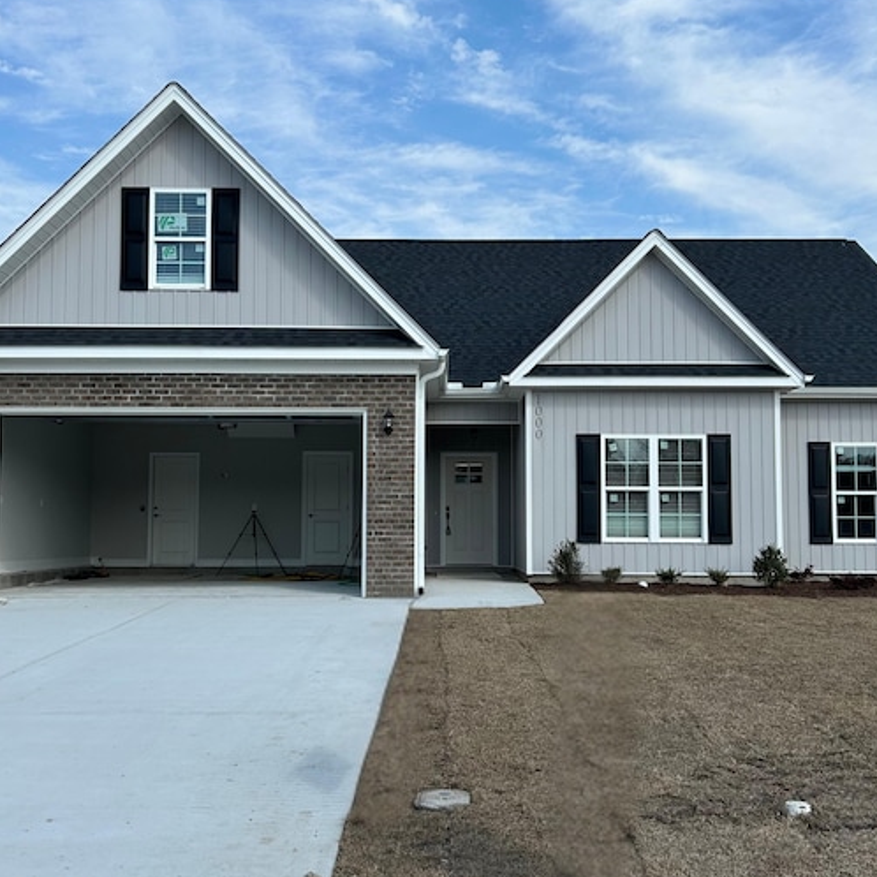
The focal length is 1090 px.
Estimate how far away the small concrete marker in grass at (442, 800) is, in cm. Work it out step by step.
Edge pixels: (414, 800), (471, 800)
True span ≈ 28.5 cm
Span in the image = 471 − 414 = 57 px
Distance from the camera = focal length × true span ÷ span in the image = 1090 × 28.5 ÷ 57 = 545.0 cm
